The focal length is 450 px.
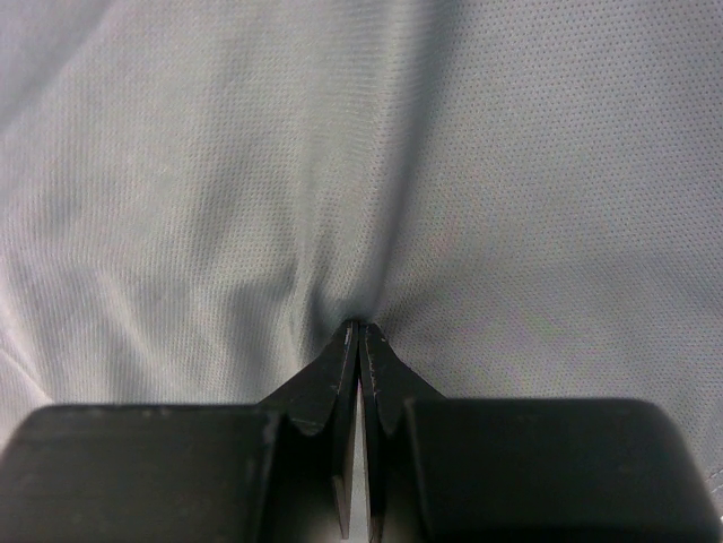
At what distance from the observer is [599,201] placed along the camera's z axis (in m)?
0.123

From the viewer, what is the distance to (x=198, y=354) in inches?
5.99

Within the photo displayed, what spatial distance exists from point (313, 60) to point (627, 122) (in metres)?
0.084

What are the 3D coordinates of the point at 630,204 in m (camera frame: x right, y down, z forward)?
(0.076, -0.018, 0.122)

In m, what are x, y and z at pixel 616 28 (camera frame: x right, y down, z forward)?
(0.063, -0.058, 0.107)

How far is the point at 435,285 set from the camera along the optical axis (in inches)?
5.41

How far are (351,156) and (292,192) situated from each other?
0.068ft

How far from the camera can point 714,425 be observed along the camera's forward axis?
0.146 m

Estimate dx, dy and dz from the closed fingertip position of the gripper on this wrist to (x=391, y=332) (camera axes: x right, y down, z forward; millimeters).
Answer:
(11, 0, -4)

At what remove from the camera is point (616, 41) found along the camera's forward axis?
0.108 metres

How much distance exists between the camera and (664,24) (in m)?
0.105

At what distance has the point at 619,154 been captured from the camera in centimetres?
11.8

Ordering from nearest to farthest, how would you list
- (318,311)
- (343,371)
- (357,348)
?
(343,371)
(357,348)
(318,311)

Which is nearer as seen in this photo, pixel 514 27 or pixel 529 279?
pixel 514 27

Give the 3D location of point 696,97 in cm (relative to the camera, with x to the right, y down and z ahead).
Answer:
(8.5, -4.3, 11.1)

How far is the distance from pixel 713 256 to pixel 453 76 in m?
0.090

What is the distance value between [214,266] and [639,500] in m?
0.126

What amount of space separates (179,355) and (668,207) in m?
0.158

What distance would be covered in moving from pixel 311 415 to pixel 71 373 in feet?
0.431

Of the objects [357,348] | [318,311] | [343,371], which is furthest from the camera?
[318,311]

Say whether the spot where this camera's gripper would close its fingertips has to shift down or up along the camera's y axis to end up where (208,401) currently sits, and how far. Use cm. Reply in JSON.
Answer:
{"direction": "down", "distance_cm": 2.7}

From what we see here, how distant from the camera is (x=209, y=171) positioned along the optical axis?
0.410 feet

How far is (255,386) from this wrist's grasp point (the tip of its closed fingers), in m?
0.042

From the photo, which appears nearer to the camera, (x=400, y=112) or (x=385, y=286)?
(x=400, y=112)

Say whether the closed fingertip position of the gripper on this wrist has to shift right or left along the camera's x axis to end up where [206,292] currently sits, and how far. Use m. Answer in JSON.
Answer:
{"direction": "left", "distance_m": 0.048}

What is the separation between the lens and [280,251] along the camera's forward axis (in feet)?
0.443

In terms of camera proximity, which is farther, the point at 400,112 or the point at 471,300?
the point at 471,300
